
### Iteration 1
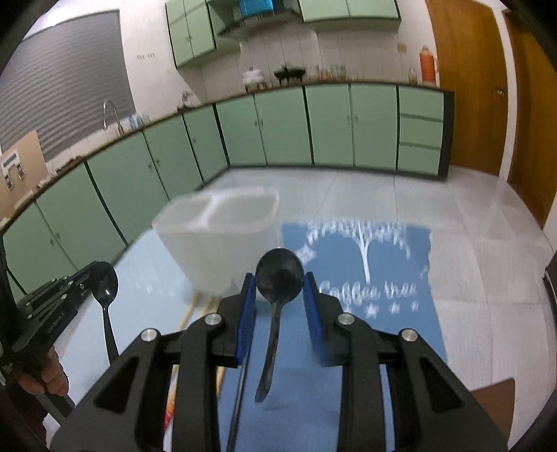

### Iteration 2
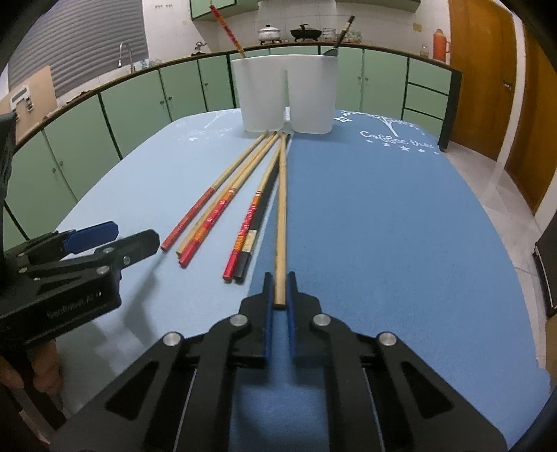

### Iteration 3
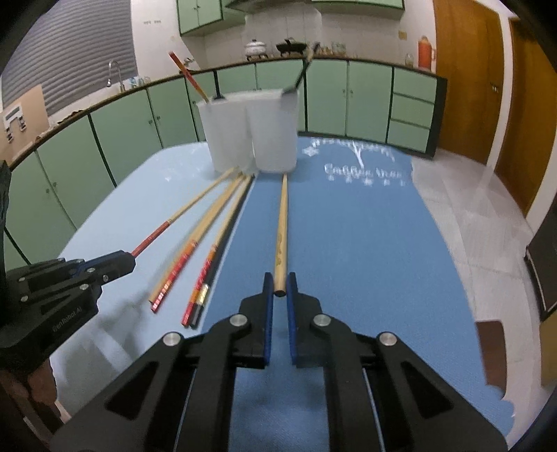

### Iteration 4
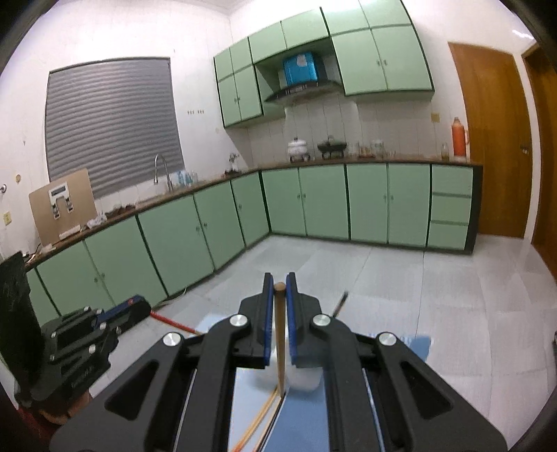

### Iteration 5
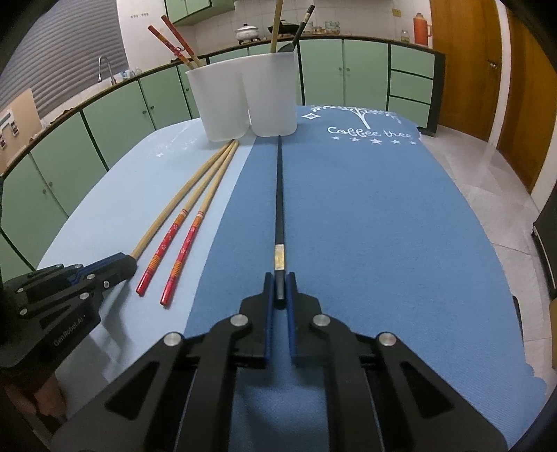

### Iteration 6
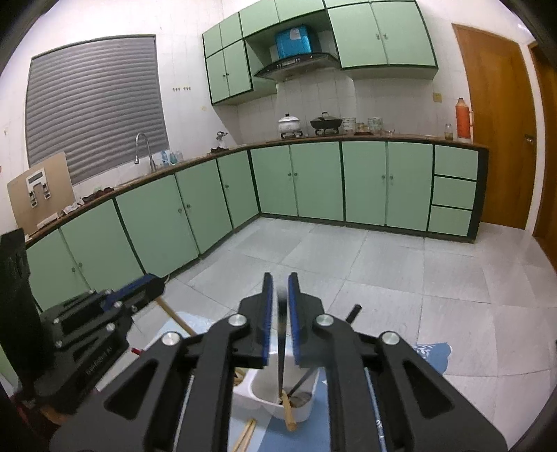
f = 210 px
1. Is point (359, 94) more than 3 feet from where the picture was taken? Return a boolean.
true
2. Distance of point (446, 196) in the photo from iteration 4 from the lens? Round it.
roughly 4 feet
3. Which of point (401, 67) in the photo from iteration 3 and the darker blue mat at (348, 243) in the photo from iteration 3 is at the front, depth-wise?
the darker blue mat at (348, 243) in the photo from iteration 3
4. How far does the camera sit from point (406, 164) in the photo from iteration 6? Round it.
roughly 4 feet
